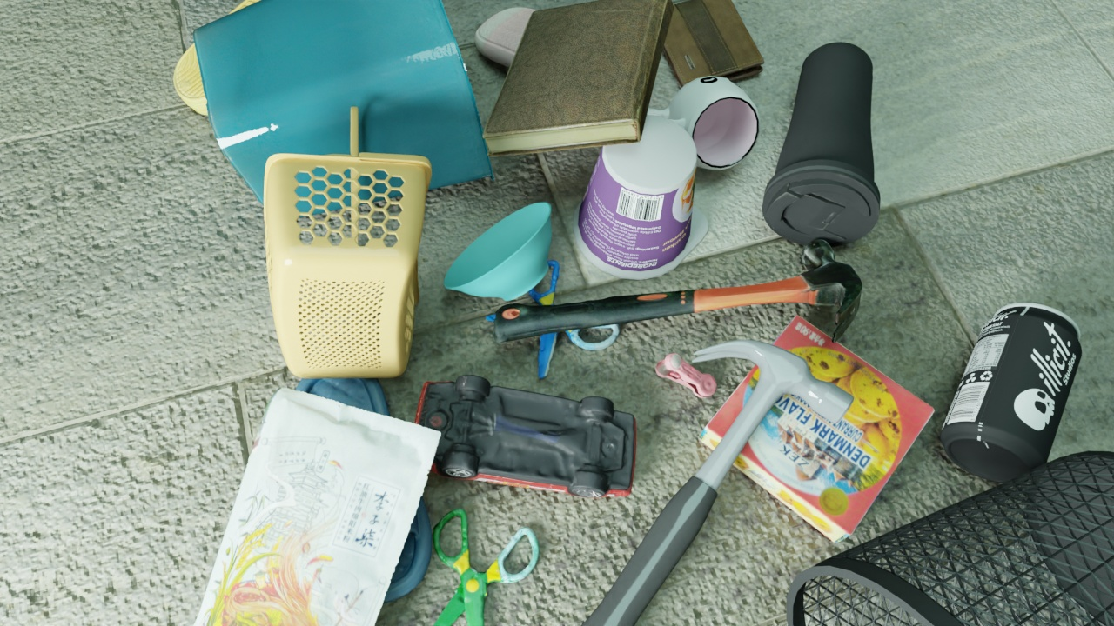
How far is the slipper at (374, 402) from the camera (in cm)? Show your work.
Opposite edges: (327, 377), (414, 589)
Real span across the view: about 18.7 cm
Span in pixels = sqrt((414 - 327)^2 + (589 - 377)^2) = 229 px
Focal length: about 800 px
Distance = focal length * real span / span in pixels = 800 * 18.7 / 229 = 65.3 cm
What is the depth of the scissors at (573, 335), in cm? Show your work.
Opposite edges: (548, 262), (616, 339)
Real span across the view: about 9.6 cm
Span in pixels = sqrt((616 - 548)^2 + (339 - 262)^2) = 103 px
Distance = focal length * real span / span in pixels = 800 * 9.6 / 103 = 74.6 cm
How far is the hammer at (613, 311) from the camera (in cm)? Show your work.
Opposite edges: (496, 311), (858, 308)
Real span across the view: about 32.7 cm
Span in pixels = sqrt((858 - 496)^2 + (311 - 308)^2) = 362 px
Distance = focal length * real span / span in pixels = 800 * 32.7 / 362 = 72.3 cm
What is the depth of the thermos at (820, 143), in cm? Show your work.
Opposite edges: (826, 44), (831, 242)
Real span across the view: about 20.0 cm
Span in pixels = sqrt((831 - 826)^2 + (242 - 44)^2) = 198 px
Distance = focal length * real span / span in pixels = 800 * 20.0 / 198 = 80.8 cm
